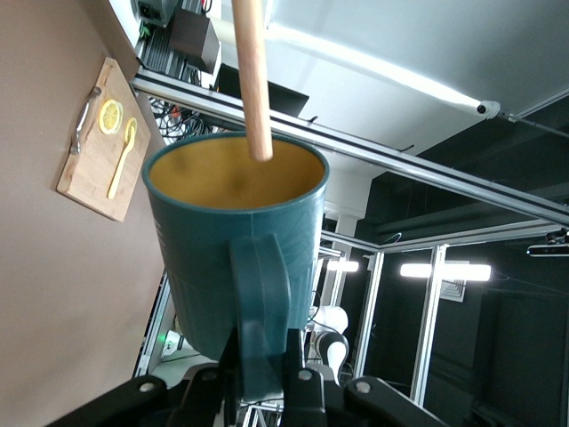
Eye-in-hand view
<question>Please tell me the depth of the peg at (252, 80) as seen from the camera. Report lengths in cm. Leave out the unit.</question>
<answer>12.7</answer>
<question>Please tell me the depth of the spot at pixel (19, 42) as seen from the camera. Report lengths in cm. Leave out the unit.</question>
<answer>37.2</answer>
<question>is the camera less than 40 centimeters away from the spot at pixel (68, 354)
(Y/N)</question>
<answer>N</answer>
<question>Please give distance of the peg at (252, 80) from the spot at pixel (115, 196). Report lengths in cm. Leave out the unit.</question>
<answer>70.2</answer>
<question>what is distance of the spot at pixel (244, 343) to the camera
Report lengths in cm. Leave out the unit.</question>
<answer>11.8</answer>
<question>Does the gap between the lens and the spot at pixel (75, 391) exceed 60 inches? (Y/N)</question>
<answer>N</answer>
